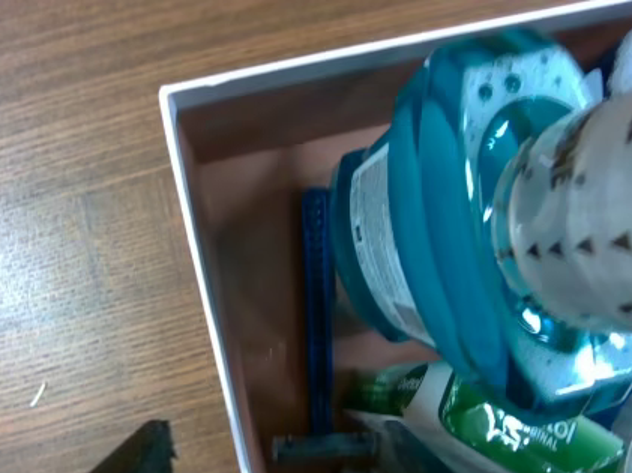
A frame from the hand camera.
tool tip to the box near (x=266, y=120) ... 11.2 cm.
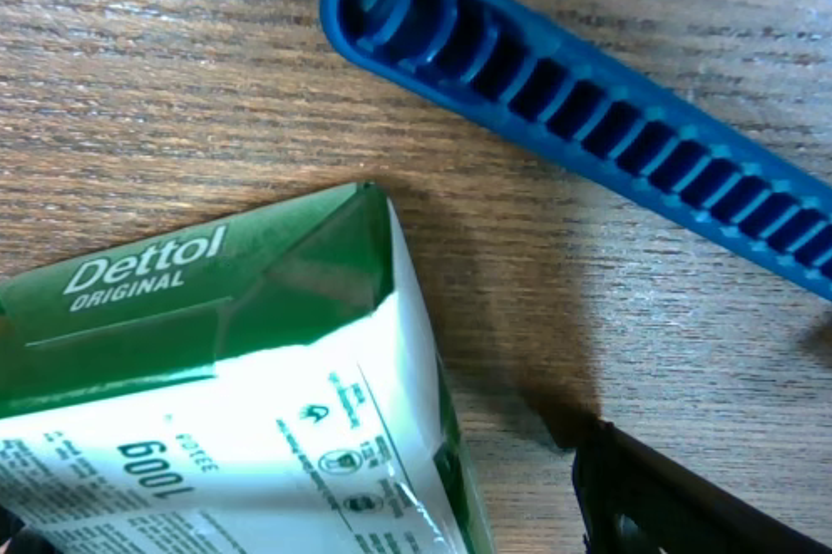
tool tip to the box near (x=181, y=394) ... 4.8 cm.
